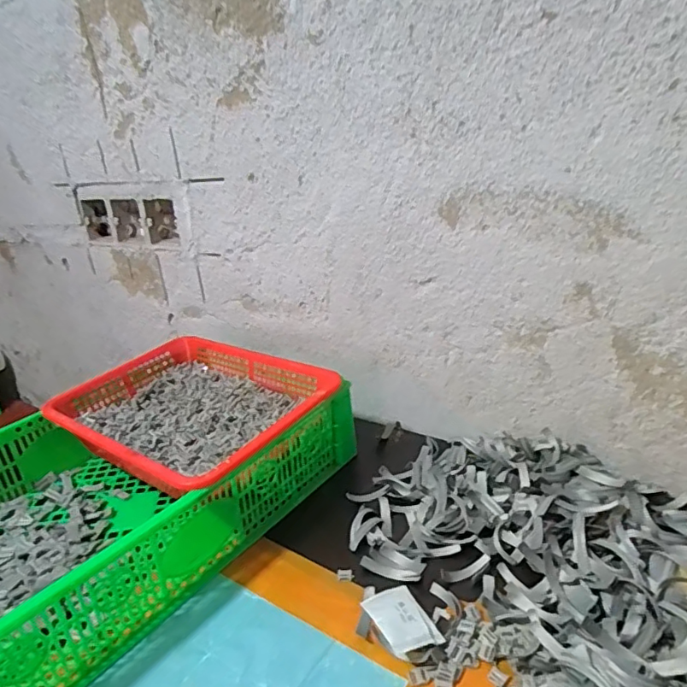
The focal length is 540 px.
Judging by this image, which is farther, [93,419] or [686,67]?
[93,419]

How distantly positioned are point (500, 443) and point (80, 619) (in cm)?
42.8

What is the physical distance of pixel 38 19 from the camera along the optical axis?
0.79 m

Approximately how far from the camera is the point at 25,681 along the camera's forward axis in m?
0.37

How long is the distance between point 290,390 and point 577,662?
40.4 cm

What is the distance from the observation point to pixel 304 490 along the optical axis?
0.61 metres

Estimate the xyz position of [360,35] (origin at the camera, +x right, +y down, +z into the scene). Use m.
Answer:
(0.016, -0.316, 0.568)

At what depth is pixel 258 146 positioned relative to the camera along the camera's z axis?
0.69 m

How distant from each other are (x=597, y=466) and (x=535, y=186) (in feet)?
0.96

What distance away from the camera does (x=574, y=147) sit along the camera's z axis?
19.57 inches

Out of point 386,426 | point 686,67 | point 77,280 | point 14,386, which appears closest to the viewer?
point 686,67

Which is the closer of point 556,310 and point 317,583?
point 317,583

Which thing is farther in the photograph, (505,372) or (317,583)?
(505,372)

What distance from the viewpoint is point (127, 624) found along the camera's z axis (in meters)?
0.44

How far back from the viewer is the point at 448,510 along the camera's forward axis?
1.786 ft

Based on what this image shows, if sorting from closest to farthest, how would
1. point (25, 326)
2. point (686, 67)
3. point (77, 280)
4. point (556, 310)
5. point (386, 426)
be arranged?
point (686, 67) < point (556, 310) < point (386, 426) < point (77, 280) < point (25, 326)

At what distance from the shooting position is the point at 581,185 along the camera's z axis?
0.51 m

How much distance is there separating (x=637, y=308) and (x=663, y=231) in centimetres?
7.2

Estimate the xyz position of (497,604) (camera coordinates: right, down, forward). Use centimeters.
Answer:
(12.5, 21.2, 44.0)

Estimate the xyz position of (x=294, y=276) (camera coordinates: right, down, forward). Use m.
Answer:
(-0.067, -0.090, 0.735)

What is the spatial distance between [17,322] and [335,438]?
0.93m

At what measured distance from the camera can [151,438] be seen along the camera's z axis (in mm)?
633

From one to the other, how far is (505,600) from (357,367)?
0.35 meters
